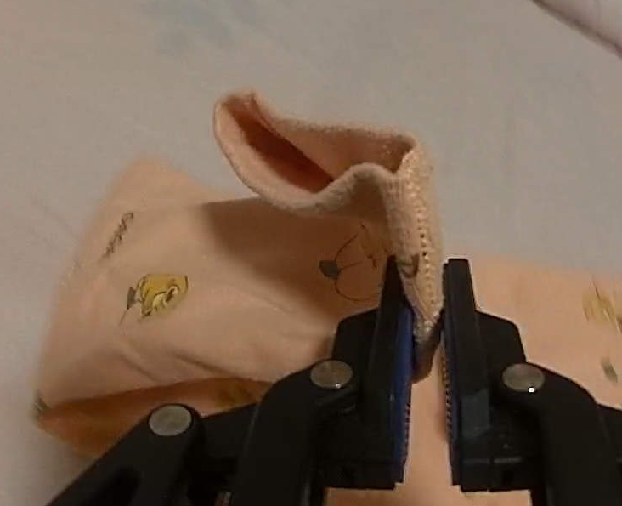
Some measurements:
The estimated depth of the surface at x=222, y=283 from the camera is 5.5 in.
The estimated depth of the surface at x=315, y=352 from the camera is 5.1 in.
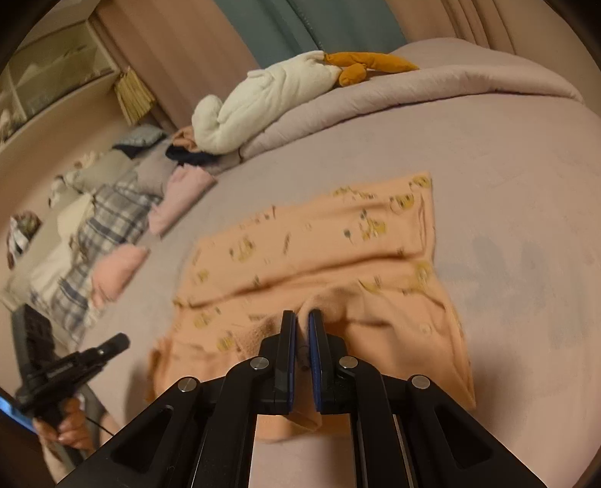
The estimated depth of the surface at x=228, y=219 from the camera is 16.8 in.
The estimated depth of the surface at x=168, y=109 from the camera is 47.6 in.
